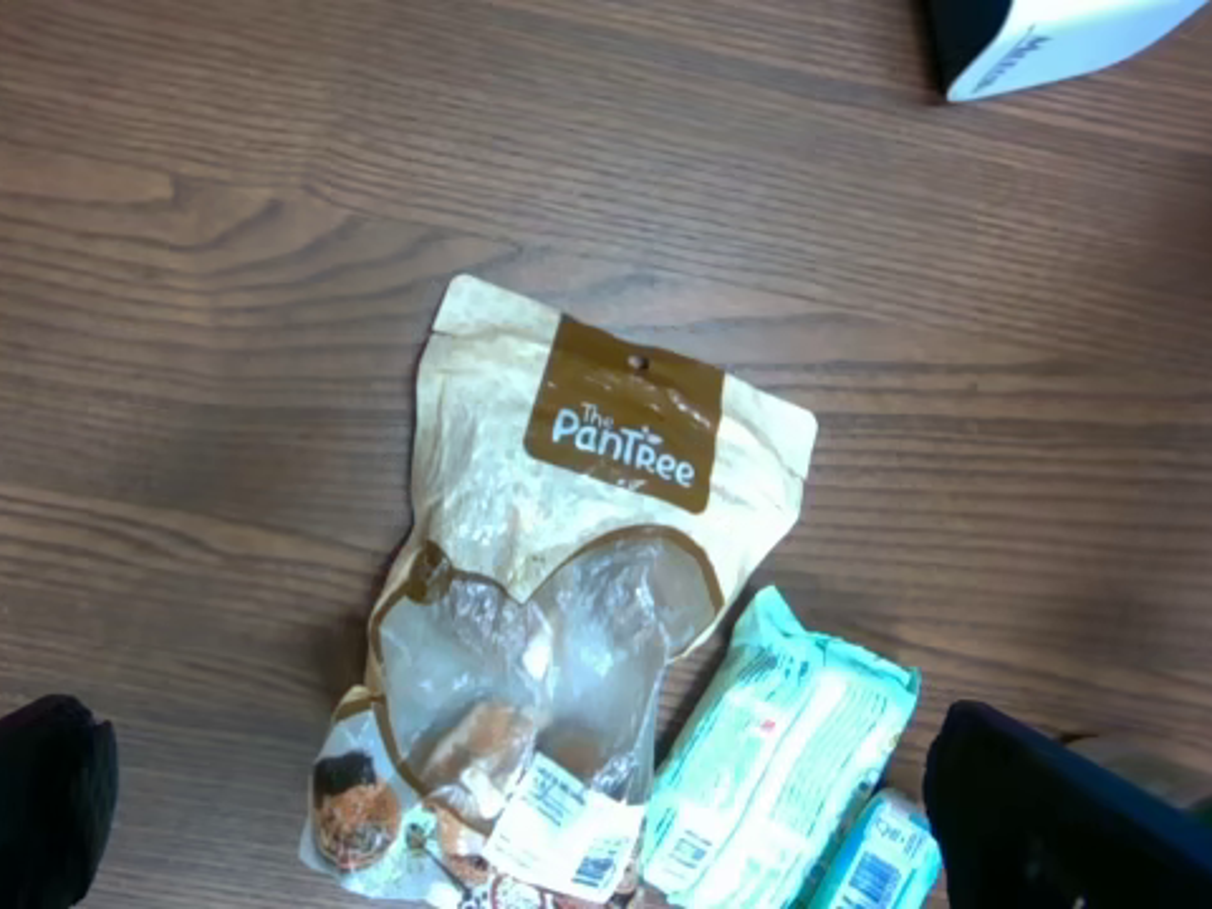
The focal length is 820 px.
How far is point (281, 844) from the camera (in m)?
0.311
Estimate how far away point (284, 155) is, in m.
0.308
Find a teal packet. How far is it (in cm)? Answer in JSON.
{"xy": [786, 743], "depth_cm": 30.2}
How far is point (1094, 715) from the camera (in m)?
0.340
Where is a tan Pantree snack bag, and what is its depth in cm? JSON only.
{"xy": [612, 463], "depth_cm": 28.6}
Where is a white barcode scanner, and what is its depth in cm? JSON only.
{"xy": [1016, 46], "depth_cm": 29.1}
